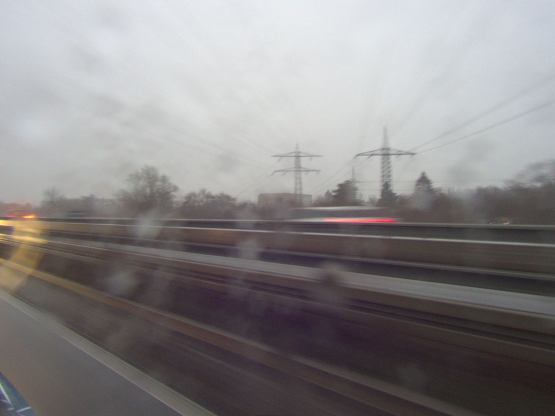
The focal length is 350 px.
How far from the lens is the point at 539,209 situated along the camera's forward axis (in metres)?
3.27

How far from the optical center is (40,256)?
9492 mm

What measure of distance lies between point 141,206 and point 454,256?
43.4m

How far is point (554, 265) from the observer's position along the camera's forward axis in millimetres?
2254

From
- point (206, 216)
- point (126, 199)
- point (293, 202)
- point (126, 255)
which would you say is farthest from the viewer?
point (126, 199)

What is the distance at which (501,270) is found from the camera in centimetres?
250

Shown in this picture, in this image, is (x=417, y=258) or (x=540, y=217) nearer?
(x=417, y=258)

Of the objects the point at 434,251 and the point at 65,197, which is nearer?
the point at 434,251

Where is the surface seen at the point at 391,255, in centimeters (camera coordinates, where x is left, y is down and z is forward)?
(-97, 39, 297)

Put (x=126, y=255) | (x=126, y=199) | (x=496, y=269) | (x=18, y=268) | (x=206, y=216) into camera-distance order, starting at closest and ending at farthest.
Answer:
(x=496, y=269), (x=18, y=268), (x=126, y=255), (x=206, y=216), (x=126, y=199)

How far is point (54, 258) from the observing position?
9234 millimetres

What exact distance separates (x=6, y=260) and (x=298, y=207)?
31.7 feet

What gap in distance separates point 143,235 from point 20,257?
623 cm

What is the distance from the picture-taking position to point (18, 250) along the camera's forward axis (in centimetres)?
1102

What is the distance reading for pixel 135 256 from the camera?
1044 cm

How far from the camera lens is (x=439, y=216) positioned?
152 inches

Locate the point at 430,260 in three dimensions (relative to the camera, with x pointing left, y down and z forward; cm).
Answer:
(-119, 40, 273)

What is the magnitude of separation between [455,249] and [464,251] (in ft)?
0.20

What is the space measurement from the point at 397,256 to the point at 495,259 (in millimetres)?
712

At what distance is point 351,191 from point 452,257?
6.44 ft

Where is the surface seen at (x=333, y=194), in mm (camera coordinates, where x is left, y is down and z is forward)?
(-768, -185, 4816)

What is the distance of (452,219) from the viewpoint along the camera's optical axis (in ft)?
12.7

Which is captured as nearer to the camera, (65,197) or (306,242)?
(306,242)
